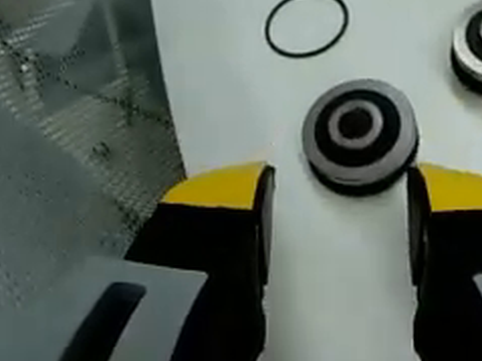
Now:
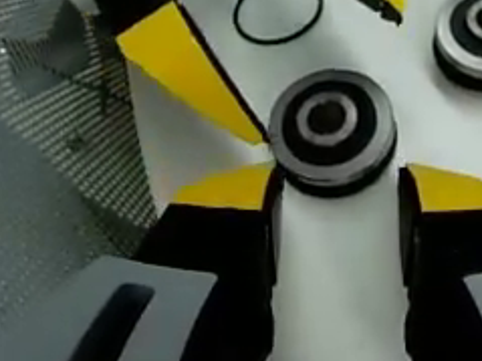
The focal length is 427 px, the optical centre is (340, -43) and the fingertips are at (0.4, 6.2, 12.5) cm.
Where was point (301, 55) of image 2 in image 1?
[329, 66]
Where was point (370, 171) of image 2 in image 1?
[394, 172]
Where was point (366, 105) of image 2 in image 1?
[390, 112]
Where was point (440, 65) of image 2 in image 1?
[457, 73]
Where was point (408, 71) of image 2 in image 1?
[427, 79]
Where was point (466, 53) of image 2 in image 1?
[480, 62]
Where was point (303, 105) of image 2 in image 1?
[334, 113]
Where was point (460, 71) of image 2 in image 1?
[475, 79]
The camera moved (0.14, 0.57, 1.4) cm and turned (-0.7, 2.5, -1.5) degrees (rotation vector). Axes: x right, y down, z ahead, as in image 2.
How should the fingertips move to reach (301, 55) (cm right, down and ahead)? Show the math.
Match in image 1: (329, 66)
Lens distortion: small
Corrected for the turn = (329, 66) rotated by (0.7, -2.5, 1.5) degrees = (308, 60)
Parallax in x = 308 - 301 = 7 px, too small to triangulate
Estimated depth: about 17.4 cm
Right of the camera = (x - centre x) * depth / focal length = (301 - 340) * 17.4 / 427 = -1.6 cm
Down from the camera = (y - centre y) * depth / focal length = (55 - (-43)) * 17.4 / 427 = 4.0 cm
From the fingertips = (right, down, depth) - fingertips = (-1.6, 4.0, 17.4) - (0.4, 6.2, 12.5) = (-2.0, -2.2, 4.9) cm
Between the fingers? no
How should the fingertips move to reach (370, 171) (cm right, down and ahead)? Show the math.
Match in image 1: (394, 172)
Lens distortion: too large to triangulate
Estimated depth: about 11.9 cm
Right of the camera: about 0.9 cm
Down from the camera: about 6.6 cm
From the fingertips = (right, down, depth) - fingertips = (0.9, 6.6, 11.9) - (0.4, 6.2, 12.5) = (0.5, 0.4, -0.6) cm
Between the fingers? yes
